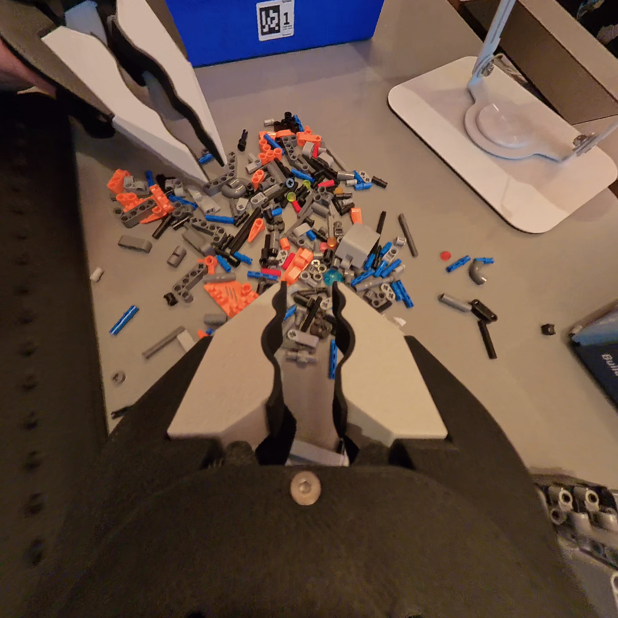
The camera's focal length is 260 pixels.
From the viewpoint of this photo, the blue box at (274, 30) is 11 in away.
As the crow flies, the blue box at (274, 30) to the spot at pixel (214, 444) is 16 in.
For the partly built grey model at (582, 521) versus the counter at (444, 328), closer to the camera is the partly built grey model.
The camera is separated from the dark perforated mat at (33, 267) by 7 in.
